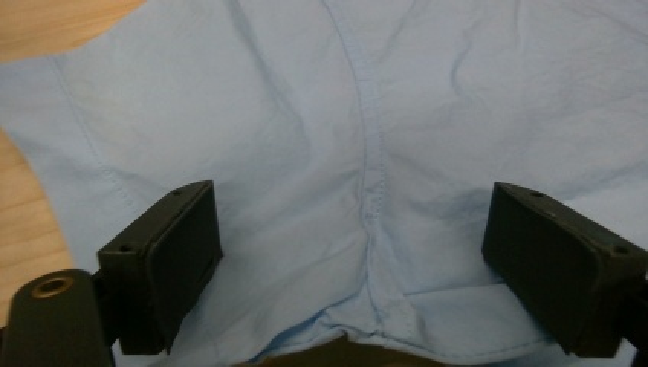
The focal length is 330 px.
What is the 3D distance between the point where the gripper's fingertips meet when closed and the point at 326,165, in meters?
0.017

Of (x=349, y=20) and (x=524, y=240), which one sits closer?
(x=524, y=240)

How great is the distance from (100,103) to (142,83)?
0.056 feet

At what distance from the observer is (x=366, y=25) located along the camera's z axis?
0.469 feet

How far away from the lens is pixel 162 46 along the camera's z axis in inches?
5.39

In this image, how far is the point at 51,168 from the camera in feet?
0.367

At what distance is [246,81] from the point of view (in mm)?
129

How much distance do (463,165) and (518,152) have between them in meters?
0.024

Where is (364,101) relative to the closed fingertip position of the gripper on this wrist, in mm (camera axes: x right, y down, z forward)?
(6, -39, 13)

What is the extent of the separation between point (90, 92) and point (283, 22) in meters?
0.082

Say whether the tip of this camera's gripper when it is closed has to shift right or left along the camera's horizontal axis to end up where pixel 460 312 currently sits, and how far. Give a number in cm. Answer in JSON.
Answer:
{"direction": "right", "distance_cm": 2.7}

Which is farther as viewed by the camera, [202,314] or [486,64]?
[486,64]

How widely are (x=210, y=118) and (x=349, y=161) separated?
0.053 metres

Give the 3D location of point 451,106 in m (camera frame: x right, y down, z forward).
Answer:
(0.049, -0.030, 0.126)

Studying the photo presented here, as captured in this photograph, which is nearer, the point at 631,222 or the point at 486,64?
the point at 631,222

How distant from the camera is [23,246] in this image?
101 millimetres

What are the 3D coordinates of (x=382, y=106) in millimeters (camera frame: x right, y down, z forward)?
(22, -29, 126)

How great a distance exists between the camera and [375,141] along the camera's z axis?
12.1 centimetres

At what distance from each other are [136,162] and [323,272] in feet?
0.248

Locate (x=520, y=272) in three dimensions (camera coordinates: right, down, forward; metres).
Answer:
(0.048, 0.022, 0.080)

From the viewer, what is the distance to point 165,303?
0.065 meters

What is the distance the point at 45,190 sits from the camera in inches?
4.27

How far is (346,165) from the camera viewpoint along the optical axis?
0.118m

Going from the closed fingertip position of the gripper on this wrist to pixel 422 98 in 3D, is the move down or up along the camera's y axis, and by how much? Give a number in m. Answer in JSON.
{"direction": "up", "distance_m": 0.040}

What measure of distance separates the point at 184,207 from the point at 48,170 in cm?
7.4
